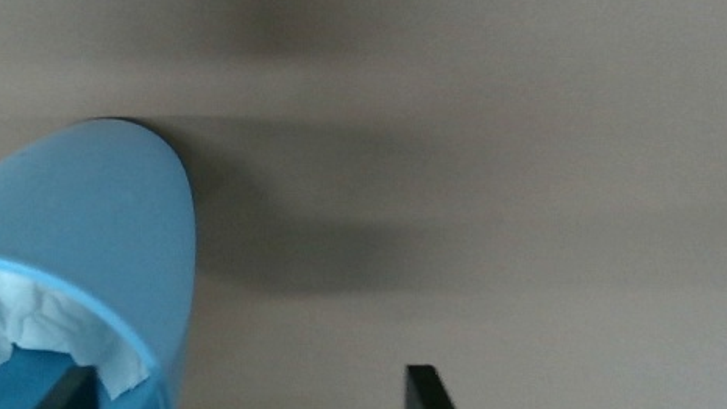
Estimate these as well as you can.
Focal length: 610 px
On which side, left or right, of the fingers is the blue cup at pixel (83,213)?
left
